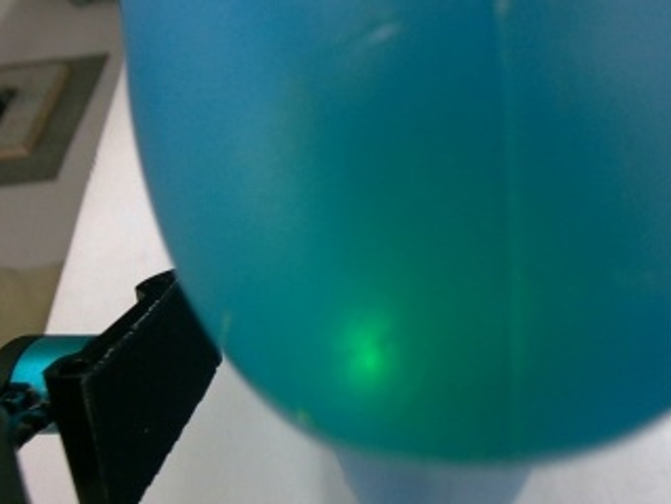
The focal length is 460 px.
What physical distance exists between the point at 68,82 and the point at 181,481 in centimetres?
183.0

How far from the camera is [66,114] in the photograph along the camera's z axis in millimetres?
1532

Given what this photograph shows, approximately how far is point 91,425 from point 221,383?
0.127 meters

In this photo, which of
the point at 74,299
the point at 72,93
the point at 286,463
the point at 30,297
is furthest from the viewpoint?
the point at 72,93

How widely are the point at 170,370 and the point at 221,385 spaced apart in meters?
0.108

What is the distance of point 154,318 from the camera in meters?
0.079

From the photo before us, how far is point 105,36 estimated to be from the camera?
70.76 inches

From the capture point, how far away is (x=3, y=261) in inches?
47.14

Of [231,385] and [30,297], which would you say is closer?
[231,385]

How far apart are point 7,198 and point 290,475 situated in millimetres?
1486

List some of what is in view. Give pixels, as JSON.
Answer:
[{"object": "blue bottle", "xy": [456, 211]}]

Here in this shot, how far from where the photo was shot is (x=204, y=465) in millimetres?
169

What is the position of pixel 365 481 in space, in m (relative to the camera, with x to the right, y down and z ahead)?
(0.011, 0.079, 0.157)

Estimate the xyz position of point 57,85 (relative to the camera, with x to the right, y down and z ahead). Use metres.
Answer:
(-0.926, -0.559, 1.602)

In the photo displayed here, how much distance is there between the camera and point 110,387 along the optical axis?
6.7 cm

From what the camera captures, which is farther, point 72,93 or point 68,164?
point 72,93

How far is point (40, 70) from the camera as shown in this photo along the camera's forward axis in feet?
5.443

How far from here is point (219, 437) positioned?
0.173 meters
